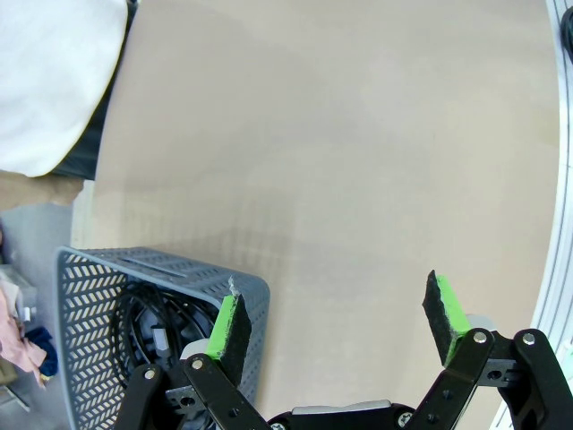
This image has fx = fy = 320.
The distance between the lens and the point at [258, 145] is 35.5 centimetres.
The distance between the lens and the point at [356, 49] is 32.4 centimetres.
The distance between the lens and the point at [430, 415] is 6.1 centimetres.
The distance between the lens and the point at [259, 133] is 35.5 centimetres.
The distance between the lens and the point at [178, 333] is 35.1 centimetres.
The distance between the lens and the point at [86, 311] is 33.4 centimetres.
Looking through the camera, the point at [34, 374] is about 184.4 centimetres away.
A string stretched from the point at [258, 145] to the point at [178, 333] would measure 23.6 centimetres.
